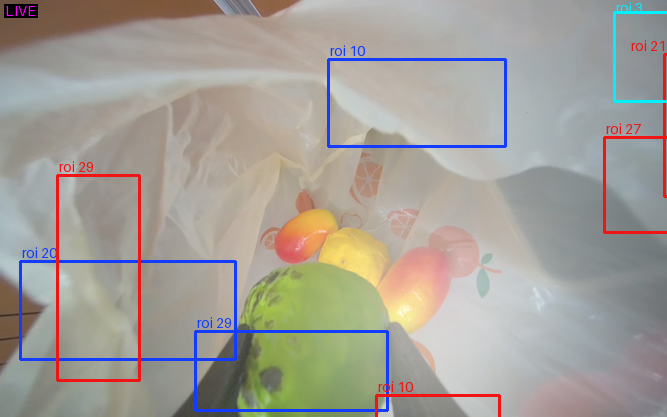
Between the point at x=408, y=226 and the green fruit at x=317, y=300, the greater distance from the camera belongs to the point at x=408, y=226.
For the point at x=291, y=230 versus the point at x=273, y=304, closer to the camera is the point at x=273, y=304.
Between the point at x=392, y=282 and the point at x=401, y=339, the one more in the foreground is the point at x=401, y=339.
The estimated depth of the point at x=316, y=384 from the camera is 7.1 centimetres.
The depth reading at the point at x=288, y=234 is 26.7 centimetres.
